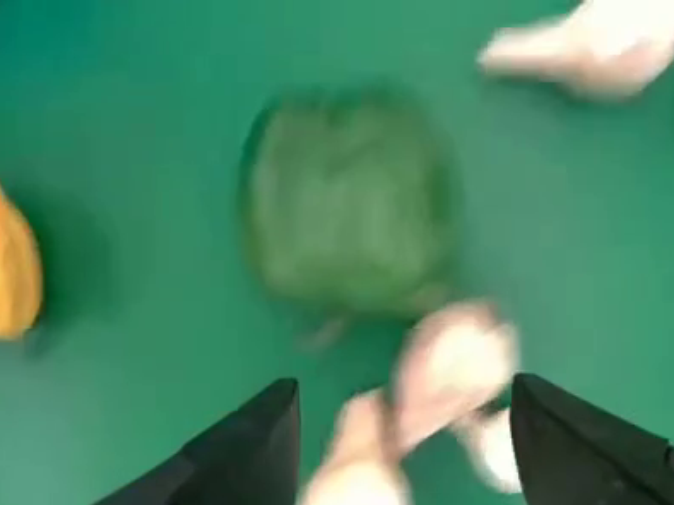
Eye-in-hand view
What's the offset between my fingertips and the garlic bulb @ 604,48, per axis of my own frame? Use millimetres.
Looks like 81 mm to the right, 73 mm up and 121 mm forward.
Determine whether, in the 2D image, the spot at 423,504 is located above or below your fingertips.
The spot at 423,504 appears below the fingertips in the 2D image.
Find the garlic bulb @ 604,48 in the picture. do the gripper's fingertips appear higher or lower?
The gripper's fingertips are lower in the picture.
